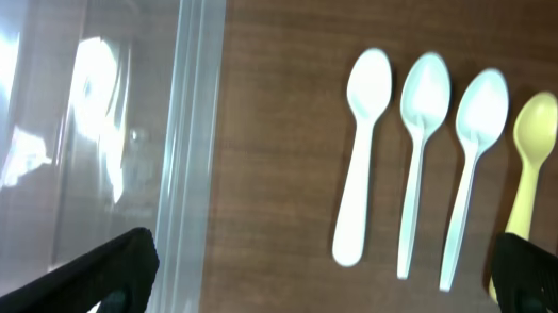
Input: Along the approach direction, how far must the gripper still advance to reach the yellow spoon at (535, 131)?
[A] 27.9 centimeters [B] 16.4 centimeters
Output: [B] 16.4 centimeters
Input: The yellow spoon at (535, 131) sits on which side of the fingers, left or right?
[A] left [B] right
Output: [B] right
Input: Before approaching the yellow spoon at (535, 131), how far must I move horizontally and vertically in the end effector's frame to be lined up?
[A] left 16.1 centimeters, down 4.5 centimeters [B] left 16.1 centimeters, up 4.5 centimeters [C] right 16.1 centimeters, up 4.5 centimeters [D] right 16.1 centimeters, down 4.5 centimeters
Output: [D] right 16.1 centimeters, down 4.5 centimeters
